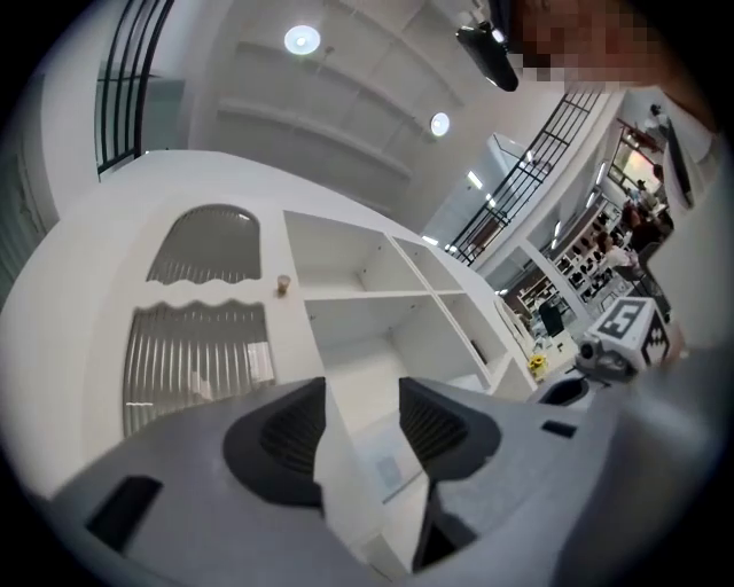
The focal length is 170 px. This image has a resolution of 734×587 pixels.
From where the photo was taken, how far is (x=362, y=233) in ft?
2.064

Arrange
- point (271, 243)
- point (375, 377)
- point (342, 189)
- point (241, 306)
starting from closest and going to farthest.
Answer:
point (241, 306) < point (271, 243) < point (375, 377) < point (342, 189)

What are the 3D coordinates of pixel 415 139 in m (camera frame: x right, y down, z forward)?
(1.411, -4.517, 3.954)

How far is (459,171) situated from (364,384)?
6114mm

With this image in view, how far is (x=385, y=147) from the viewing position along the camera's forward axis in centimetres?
400.5

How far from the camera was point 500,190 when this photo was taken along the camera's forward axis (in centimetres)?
371.8

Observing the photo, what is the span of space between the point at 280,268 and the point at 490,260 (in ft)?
15.580

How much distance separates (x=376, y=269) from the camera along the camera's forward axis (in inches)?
28.01

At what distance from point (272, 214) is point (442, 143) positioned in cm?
620.6

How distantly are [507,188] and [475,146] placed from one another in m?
1.591

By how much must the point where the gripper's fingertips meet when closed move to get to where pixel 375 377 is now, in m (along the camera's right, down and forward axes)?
(0.017, 0.209, 0.391)

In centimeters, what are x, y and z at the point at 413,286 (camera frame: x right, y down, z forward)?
(15.4, -2.4, 56.5)

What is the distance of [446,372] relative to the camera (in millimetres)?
465

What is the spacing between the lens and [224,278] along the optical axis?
212 mm

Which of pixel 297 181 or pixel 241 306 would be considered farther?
pixel 297 181

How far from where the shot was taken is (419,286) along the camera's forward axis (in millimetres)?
544

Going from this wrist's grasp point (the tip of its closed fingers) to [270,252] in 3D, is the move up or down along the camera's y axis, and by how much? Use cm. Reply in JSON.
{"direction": "up", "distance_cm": 12.7}

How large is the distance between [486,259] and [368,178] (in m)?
3.999

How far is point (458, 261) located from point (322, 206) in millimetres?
1861

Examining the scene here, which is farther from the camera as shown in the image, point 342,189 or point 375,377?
point 342,189

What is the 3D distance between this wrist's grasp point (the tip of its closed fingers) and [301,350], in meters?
0.133

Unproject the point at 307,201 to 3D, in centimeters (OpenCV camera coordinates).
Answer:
(-45.0, -69.8, 117.6)

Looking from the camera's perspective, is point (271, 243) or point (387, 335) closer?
point (271, 243)

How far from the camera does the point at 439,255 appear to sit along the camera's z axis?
1.876 m

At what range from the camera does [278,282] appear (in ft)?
0.784

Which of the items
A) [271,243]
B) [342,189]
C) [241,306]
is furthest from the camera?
[342,189]

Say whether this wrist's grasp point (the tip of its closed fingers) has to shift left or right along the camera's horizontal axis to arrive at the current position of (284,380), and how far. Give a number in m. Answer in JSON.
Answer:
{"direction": "left", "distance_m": 0.100}
